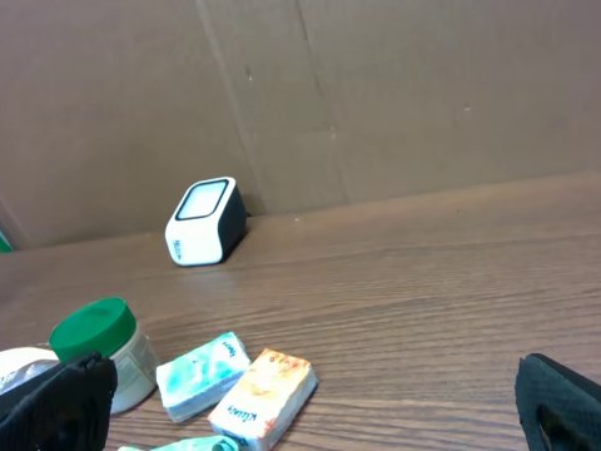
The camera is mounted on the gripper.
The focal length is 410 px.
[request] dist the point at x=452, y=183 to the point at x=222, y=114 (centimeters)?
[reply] I'd say 37.3 cm.
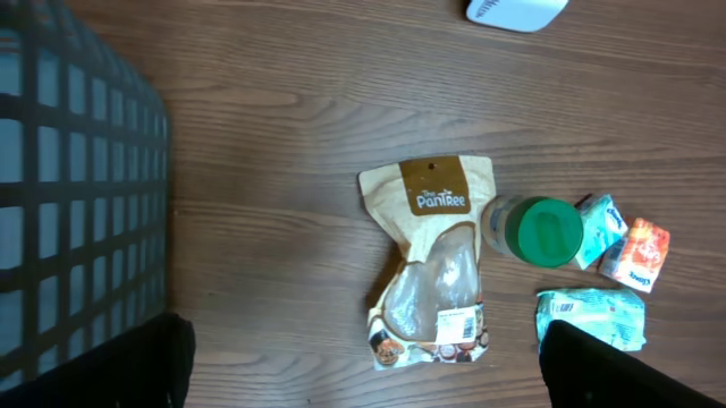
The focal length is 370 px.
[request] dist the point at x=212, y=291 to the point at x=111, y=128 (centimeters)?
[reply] I'd say 21.5 cm.
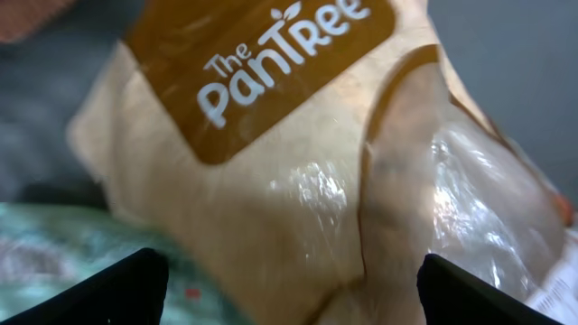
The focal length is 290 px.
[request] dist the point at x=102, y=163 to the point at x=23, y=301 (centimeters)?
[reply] I'd say 5.4 cm.
